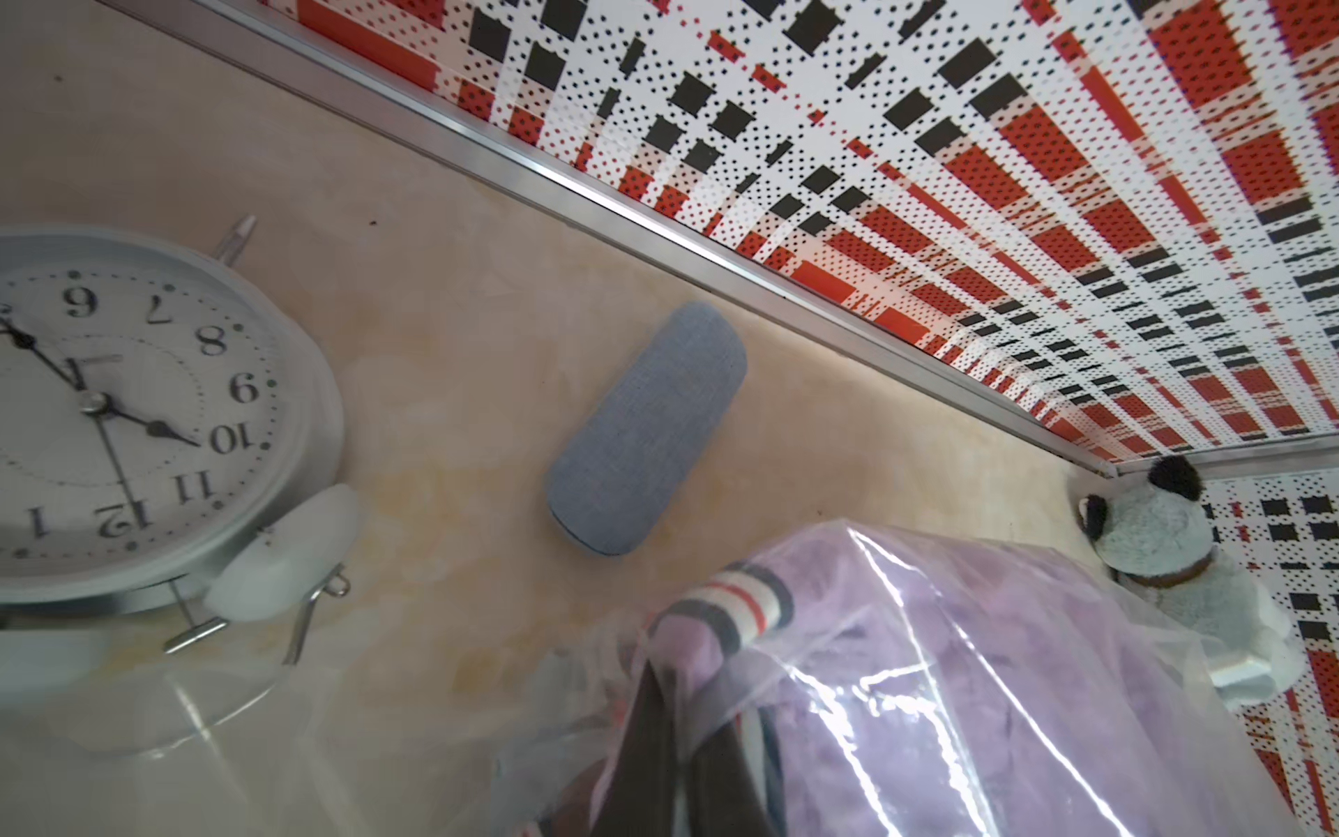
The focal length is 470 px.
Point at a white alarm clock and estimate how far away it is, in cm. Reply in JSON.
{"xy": [137, 413], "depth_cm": 14.1}
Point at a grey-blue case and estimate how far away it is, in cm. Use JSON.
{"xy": [645, 427], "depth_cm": 24.5}
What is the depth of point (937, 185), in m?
0.319
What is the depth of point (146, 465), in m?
0.140
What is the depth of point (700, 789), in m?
0.063
